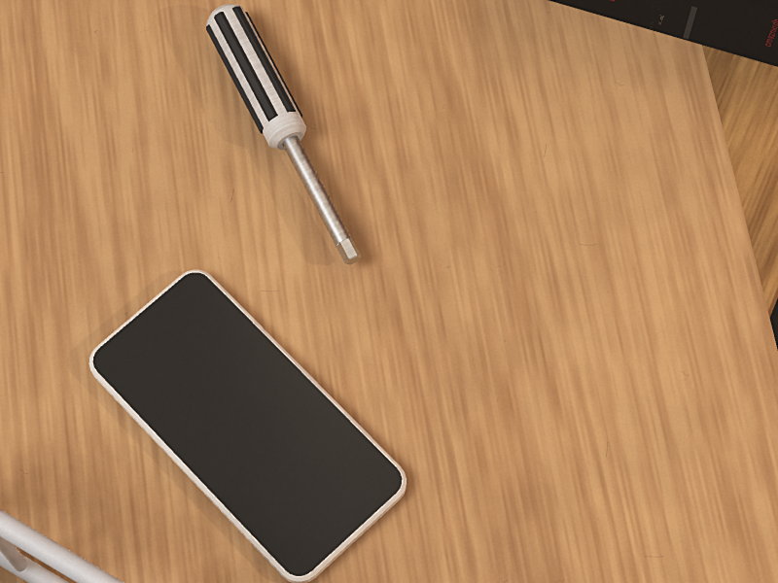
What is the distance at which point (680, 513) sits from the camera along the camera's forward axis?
83.4 cm

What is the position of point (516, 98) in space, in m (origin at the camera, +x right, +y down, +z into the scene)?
(0.063, -0.095, 0.913)

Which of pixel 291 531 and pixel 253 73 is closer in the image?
pixel 291 531

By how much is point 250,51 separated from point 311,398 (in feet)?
0.58

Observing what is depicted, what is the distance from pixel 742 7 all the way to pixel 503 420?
0.23 metres

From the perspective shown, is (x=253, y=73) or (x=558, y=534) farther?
(x=253, y=73)

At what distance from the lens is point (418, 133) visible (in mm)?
906

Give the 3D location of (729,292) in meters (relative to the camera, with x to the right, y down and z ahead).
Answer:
(0.161, 0.001, 0.874)

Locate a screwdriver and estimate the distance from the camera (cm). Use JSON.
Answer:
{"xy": [273, 109], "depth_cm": 88.8}

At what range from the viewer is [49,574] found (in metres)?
0.81

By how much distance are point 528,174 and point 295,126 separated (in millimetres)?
115

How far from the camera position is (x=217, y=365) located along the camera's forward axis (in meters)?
0.85

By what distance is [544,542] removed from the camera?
2.722ft

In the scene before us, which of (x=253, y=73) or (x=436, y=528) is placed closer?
(x=436, y=528)

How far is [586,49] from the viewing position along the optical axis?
923mm

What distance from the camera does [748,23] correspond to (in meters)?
0.89

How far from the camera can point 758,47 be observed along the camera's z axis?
0.91m

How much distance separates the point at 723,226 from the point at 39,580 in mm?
359
